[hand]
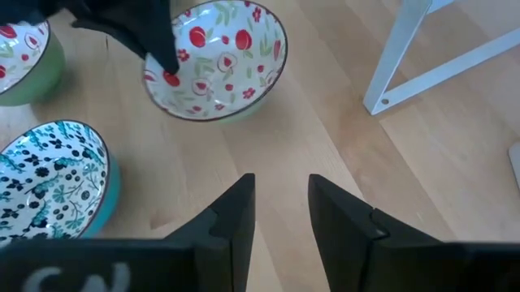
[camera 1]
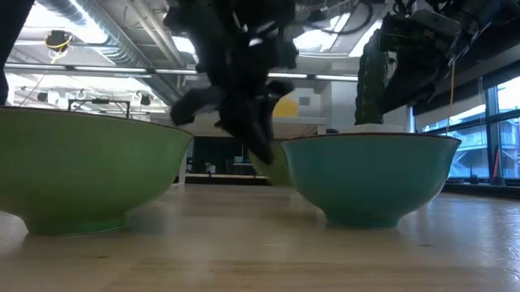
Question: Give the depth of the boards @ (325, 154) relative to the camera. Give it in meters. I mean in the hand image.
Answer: 0.243 m

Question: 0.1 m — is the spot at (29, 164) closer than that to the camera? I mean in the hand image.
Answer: no

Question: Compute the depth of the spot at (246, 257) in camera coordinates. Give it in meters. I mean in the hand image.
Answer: 0.078 m

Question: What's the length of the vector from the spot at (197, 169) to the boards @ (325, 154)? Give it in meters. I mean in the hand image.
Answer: 0.123 m

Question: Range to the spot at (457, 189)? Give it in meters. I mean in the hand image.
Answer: 0.215 m

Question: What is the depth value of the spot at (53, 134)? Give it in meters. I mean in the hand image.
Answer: 0.240 m

